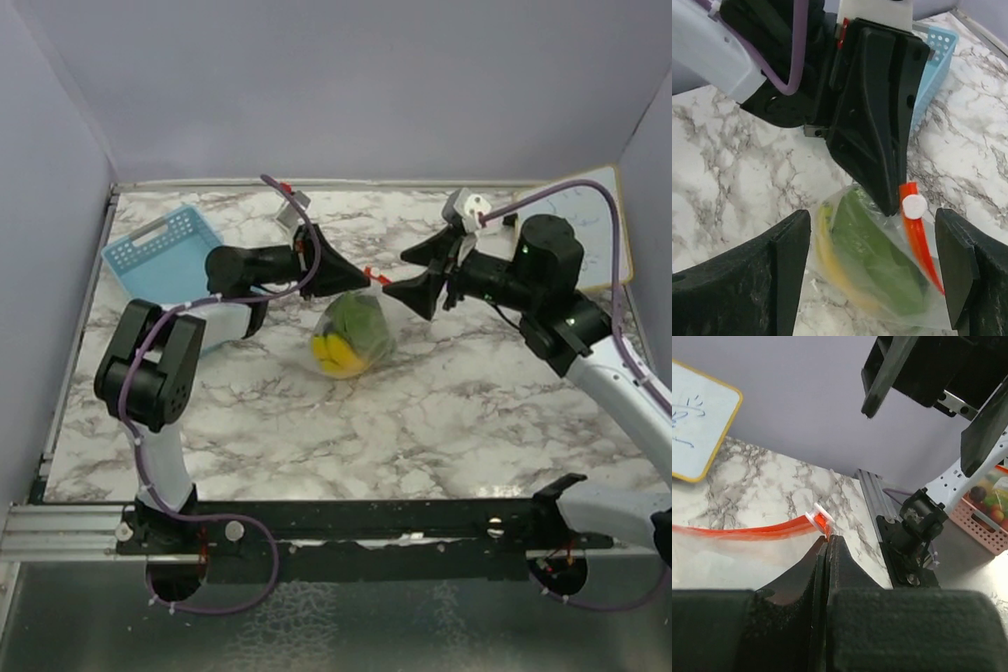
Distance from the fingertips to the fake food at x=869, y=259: 11.0 centimetres.
